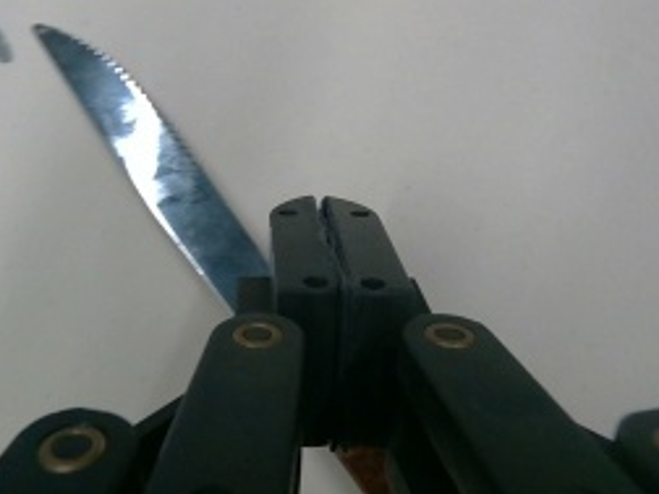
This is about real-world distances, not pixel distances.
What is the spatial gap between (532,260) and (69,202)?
0.371 feet

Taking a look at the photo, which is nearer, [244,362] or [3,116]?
[244,362]

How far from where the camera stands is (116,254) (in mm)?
135

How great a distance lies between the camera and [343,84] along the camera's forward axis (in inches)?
5.60

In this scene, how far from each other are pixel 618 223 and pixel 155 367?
0.379ft

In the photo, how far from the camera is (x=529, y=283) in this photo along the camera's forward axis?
13.8cm

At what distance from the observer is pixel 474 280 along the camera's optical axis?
138 mm

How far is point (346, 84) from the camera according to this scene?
14.2 centimetres

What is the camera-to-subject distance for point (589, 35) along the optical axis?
146 millimetres

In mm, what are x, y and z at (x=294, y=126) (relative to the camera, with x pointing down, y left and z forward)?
(-29, 9, 140)

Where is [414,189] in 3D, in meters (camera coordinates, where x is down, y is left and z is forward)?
(-0.014, -0.020, 0.140)

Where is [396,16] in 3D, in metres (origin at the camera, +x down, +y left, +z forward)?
(-0.057, -0.016, 0.145)

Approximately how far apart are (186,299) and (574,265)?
0.092 metres

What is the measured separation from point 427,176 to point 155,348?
7.8 centimetres

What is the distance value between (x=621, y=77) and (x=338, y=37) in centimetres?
6.9

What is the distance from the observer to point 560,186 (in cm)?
14.1

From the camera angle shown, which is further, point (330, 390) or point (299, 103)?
point (299, 103)

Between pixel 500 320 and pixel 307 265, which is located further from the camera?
pixel 500 320

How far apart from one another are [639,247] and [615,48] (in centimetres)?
4.9

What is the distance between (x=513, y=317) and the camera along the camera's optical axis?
0.450 ft

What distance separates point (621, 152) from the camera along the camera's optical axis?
143mm
